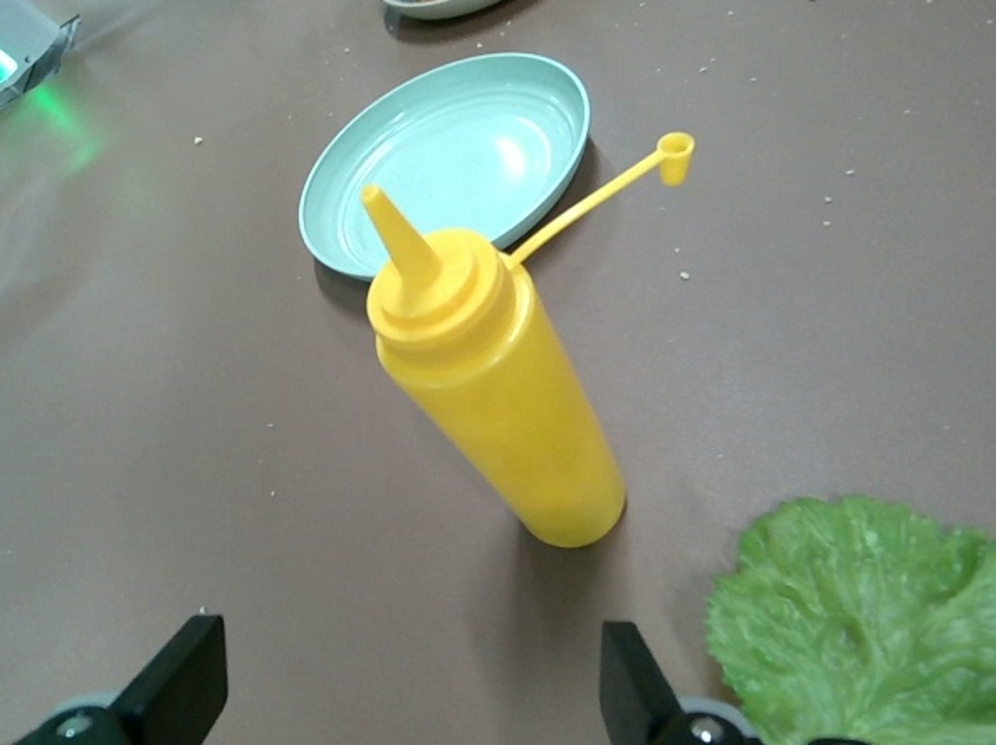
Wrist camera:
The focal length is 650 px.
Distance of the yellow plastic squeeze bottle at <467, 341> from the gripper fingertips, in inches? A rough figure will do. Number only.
3
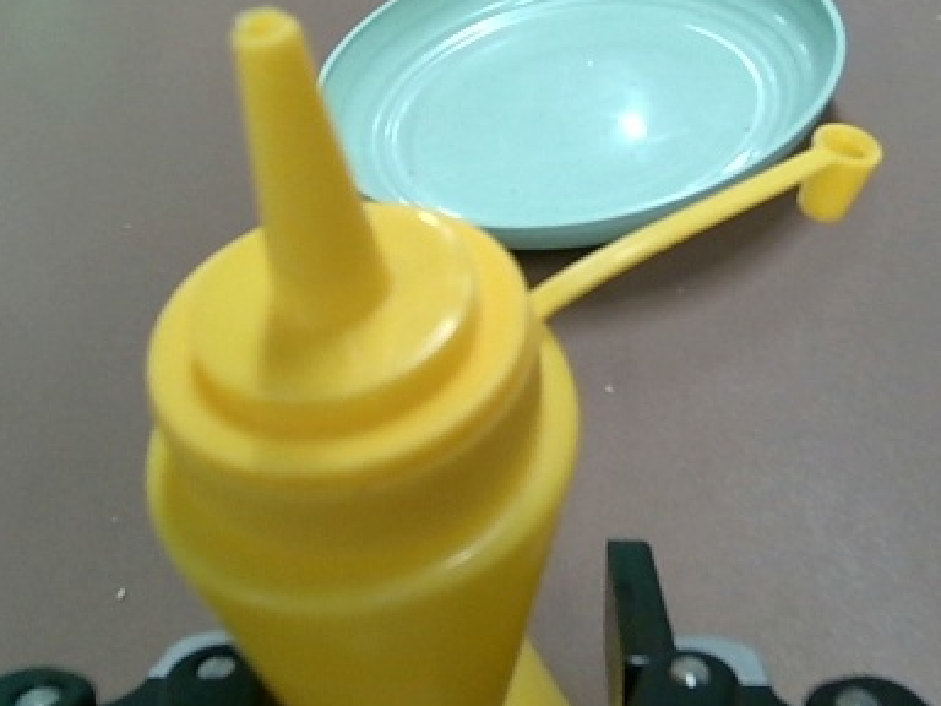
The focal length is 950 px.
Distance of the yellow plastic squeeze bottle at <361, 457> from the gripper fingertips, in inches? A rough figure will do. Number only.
4
